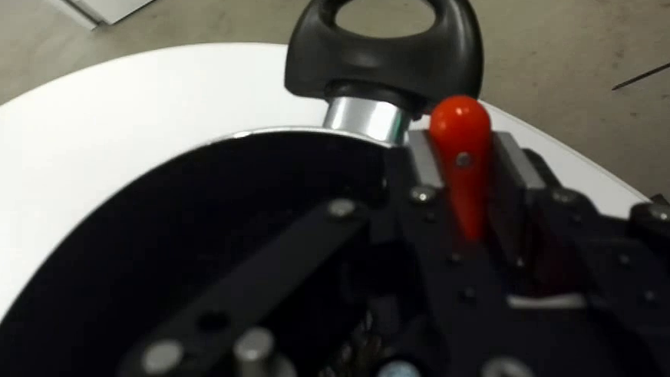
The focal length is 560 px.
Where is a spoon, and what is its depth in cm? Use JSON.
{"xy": [460, 126], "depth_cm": 15.9}
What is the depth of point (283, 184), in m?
0.23
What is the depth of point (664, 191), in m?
0.88
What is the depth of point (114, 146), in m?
0.40
